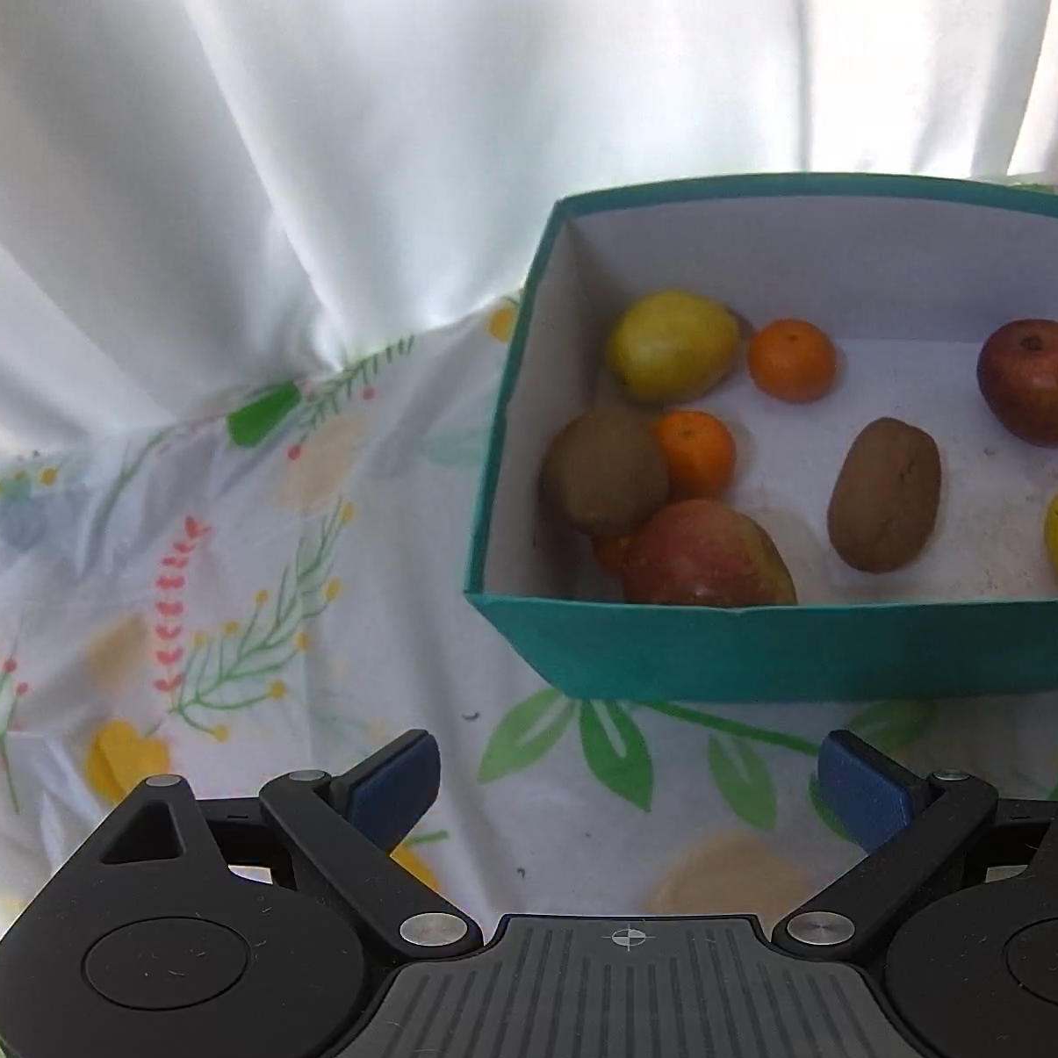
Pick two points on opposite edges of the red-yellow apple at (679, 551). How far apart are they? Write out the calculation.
Physical size: about 5.7 cm
Endpoints: (622, 549), (780, 555)
Size in pixels = sqrt((780 - 622)^2 + (555 - 549)^2) = 158 px
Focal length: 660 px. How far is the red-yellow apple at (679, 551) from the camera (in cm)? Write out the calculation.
Depth = focal length * physical size / size in pixels = 660 * 5.7 / 158 = 23.8 cm
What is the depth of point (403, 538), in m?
0.33
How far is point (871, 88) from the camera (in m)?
0.30
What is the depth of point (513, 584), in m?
0.22
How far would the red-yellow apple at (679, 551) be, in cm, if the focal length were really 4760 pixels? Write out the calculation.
Depth = focal length * physical size / size in pixels = 4760 * 5.7 / 158 = 171.7 cm
